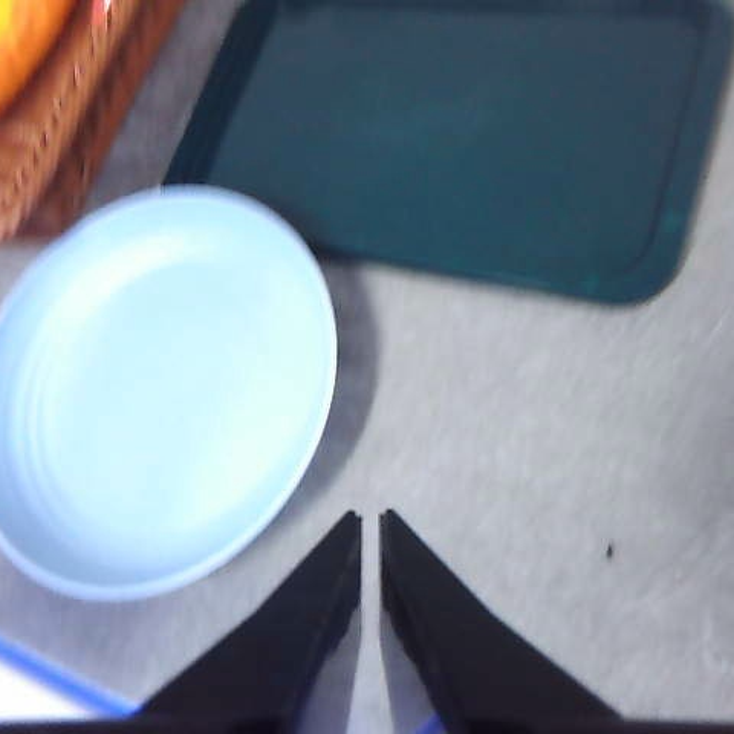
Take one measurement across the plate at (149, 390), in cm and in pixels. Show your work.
Actual size ≈ 19.7 cm
Opposite edges: (47, 586), (252, 200)
Size in the image = √((252 - 47)² + (586 - 200)²) = 437 px
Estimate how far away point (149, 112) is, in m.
0.412
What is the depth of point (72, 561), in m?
0.326
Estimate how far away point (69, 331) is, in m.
0.378
